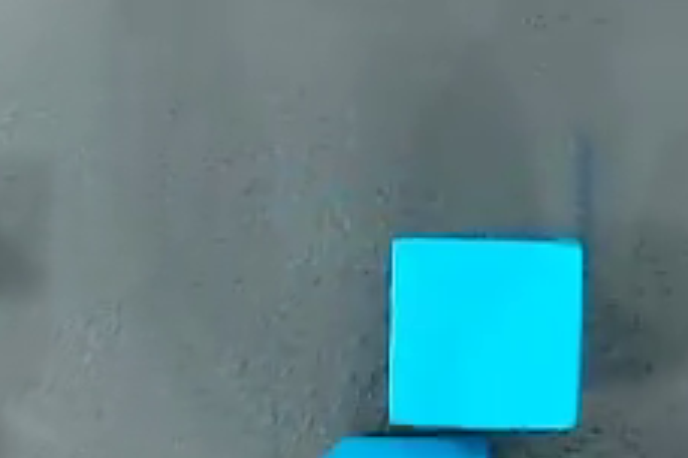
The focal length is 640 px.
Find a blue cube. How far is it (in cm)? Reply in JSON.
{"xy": [484, 311], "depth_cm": 9.6}
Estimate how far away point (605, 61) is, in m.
0.12
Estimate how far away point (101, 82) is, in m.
0.13
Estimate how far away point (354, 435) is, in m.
0.13
